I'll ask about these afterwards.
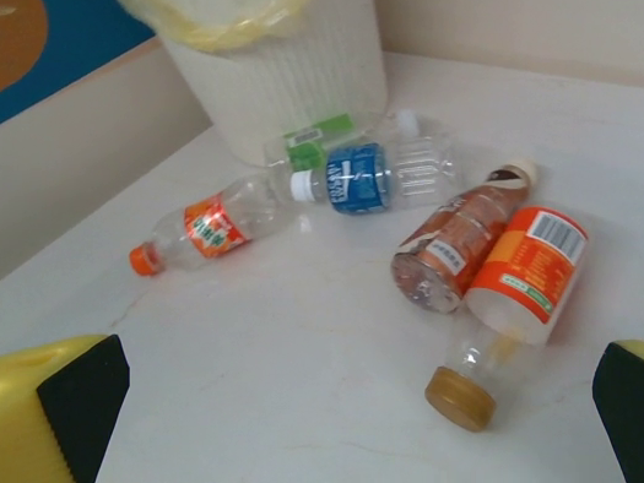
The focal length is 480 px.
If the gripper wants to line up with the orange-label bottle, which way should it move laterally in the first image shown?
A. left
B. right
B
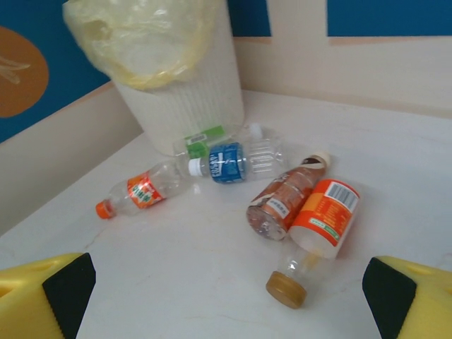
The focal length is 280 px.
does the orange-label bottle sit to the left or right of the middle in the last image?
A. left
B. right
B
